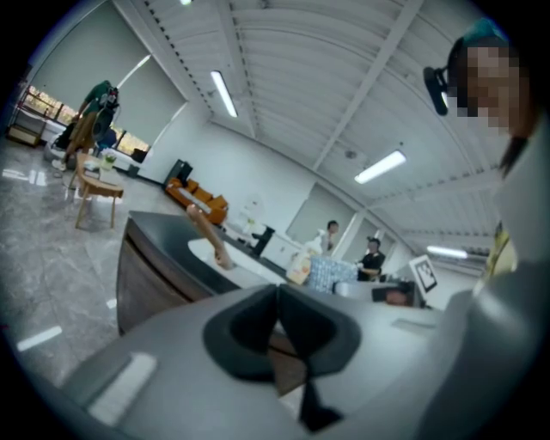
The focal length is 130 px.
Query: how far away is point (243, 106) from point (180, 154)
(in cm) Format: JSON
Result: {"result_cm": 241.3}
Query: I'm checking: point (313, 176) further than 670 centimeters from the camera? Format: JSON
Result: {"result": false}
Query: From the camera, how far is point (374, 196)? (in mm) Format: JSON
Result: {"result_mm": 2872}
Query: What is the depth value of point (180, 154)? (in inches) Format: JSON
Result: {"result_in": 124.7}
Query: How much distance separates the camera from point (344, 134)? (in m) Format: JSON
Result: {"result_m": 1.836}
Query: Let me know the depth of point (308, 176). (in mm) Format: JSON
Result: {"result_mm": 3366}
